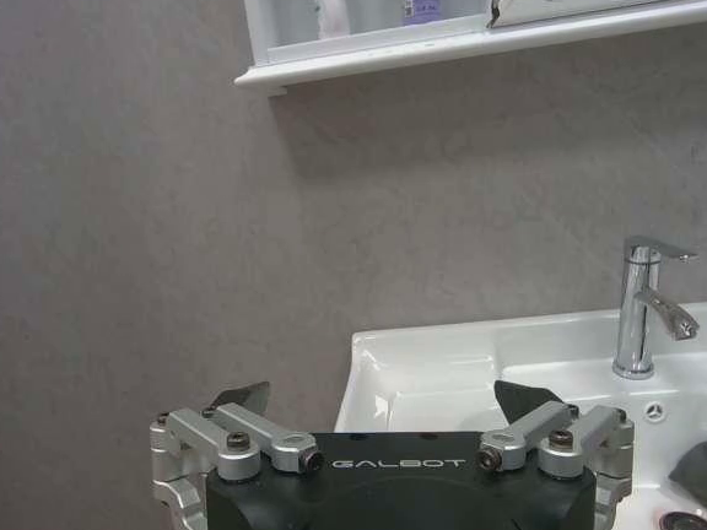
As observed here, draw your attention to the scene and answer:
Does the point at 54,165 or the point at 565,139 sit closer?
the point at 565,139

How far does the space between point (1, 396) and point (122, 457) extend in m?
0.244

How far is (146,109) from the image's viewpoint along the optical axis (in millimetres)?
710

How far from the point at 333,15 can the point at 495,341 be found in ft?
1.600

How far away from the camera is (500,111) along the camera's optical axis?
65.4 cm

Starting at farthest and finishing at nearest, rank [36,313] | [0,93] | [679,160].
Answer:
[36,313], [0,93], [679,160]

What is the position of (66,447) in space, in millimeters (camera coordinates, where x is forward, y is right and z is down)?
(888, -535, 341)

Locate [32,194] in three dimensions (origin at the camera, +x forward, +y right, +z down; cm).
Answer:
(76.3, -50.6, -11.1)

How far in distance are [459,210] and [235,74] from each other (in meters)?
0.370

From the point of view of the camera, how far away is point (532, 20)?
0.526 meters

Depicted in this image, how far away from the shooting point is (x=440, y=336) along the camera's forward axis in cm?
71.8

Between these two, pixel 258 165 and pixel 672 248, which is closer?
pixel 672 248

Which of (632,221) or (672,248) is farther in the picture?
(632,221)

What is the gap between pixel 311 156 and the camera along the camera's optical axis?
2.294 ft

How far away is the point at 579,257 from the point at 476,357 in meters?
0.208

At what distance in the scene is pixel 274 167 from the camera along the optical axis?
0.710 m

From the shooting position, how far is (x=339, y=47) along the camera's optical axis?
57.1cm

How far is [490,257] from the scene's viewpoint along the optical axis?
707mm

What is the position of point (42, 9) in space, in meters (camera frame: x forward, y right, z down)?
(0.690, -0.438, -0.361)

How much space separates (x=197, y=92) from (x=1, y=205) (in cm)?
38.0

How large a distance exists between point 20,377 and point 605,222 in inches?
39.55

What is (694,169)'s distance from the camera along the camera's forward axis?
2.121 ft

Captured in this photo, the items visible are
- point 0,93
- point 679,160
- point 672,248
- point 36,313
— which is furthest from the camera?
point 36,313
